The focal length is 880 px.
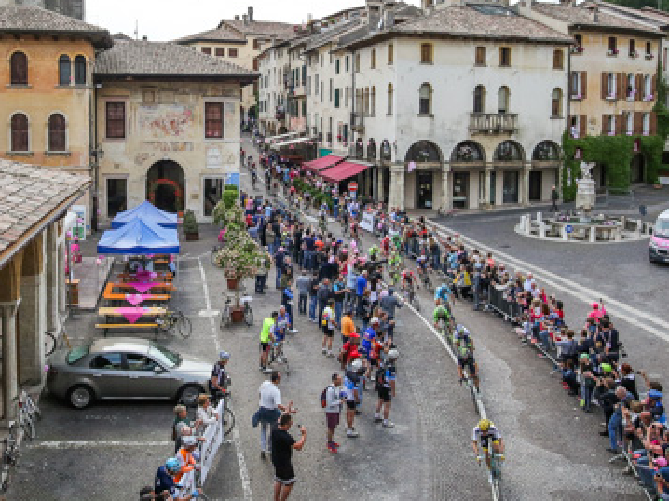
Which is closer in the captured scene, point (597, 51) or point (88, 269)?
point (88, 269)

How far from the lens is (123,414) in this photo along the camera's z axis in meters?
16.2

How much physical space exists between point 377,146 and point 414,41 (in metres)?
5.84

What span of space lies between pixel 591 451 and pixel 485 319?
9.42 m

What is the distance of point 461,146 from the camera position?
46925mm

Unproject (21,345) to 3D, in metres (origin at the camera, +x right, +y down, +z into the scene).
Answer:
(-6.34, 1.95, 17.26)

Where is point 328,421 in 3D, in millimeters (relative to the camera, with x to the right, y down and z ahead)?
(-127, 2813, 14762)

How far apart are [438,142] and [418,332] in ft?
79.9

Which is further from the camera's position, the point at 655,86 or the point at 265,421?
the point at 655,86

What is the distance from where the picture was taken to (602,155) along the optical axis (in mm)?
51480

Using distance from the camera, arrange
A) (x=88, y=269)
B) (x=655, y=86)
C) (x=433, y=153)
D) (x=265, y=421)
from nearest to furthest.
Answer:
(x=265, y=421), (x=88, y=269), (x=433, y=153), (x=655, y=86)

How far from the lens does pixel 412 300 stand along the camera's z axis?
85.9 feet

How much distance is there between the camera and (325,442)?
15.4 metres

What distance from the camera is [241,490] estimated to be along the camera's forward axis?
13259 millimetres

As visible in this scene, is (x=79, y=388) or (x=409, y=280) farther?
(x=409, y=280)

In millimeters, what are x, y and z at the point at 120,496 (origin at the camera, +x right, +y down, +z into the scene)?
(-3143, 3613, 12742)

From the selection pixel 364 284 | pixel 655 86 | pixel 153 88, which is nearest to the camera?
pixel 364 284

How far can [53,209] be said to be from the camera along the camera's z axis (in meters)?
13.8

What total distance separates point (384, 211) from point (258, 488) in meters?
30.5

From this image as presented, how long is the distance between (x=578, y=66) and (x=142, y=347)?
3961cm

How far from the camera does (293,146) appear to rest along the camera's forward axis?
210 feet

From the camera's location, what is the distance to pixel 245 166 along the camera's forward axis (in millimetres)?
62487

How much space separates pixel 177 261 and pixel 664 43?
38126 millimetres
